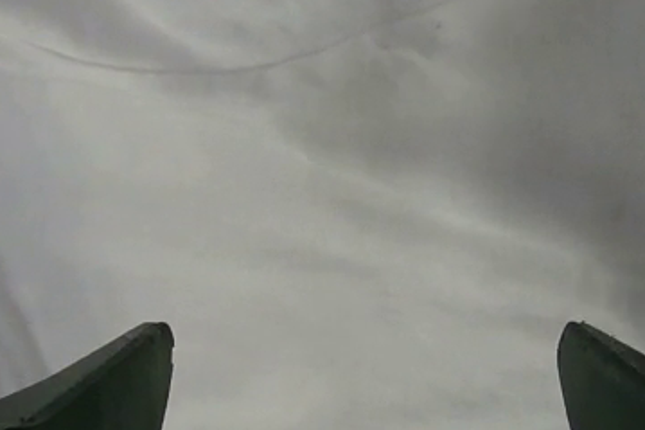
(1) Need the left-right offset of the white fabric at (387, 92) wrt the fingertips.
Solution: Right 0.006 m.
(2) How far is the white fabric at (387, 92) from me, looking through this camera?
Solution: Approx. 0.172 m.
